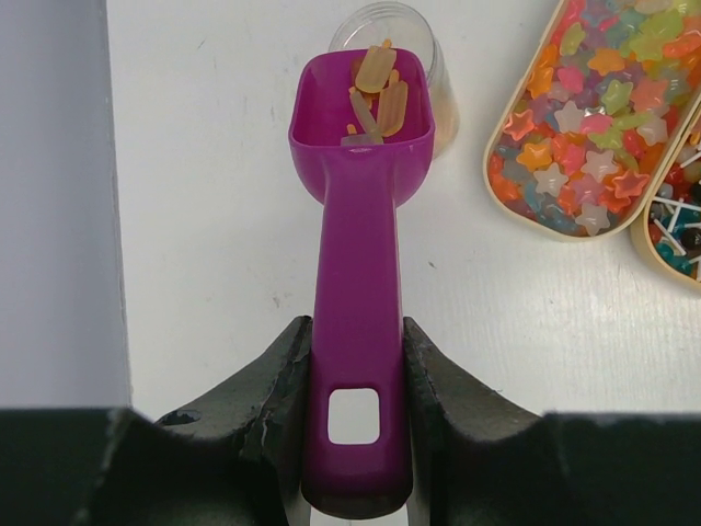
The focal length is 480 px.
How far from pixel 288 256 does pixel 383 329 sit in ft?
0.986

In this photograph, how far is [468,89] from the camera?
358 millimetres

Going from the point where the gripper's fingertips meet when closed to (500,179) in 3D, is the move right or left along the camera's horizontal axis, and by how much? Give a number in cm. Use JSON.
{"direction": "right", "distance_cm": 9.9}

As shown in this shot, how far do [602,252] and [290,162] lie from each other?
0.830 ft

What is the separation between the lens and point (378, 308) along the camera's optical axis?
0.115 metres

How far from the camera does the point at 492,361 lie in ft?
1.141

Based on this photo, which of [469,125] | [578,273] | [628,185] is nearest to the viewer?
[628,185]

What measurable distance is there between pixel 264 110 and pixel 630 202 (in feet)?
0.968

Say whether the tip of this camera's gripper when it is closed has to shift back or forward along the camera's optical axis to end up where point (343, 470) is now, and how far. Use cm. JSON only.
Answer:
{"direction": "back", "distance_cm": 5.7}

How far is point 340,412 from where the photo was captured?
3.91 inches

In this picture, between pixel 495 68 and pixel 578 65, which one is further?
pixel 495 68

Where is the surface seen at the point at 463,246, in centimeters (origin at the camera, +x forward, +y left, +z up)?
(35.7, -8.6, 1.3)

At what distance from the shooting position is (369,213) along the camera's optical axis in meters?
0.140

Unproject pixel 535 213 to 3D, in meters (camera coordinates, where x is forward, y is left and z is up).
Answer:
(0.312, -0.123, 0.033)

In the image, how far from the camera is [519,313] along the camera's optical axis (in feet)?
1.123

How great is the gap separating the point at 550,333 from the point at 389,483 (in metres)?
0.279

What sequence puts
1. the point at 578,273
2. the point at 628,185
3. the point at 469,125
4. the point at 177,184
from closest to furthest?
the point at 628,185, the point at 578,273, the point at 469,125, the point at 177,184

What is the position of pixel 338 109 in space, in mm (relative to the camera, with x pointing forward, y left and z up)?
(232, 5, 75)

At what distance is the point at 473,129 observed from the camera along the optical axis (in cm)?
35.6

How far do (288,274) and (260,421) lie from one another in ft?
1.110

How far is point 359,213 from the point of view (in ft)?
0.459

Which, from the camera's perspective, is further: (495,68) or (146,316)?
(146,316)

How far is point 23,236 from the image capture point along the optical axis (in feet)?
1.429

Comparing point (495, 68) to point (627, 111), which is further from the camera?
point (495, 68)

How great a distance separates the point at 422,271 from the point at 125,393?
0.317 meters

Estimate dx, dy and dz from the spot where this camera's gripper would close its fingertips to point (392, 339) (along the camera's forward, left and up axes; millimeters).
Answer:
(-39, -7, 2)

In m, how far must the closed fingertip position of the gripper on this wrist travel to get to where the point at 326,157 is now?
0.058
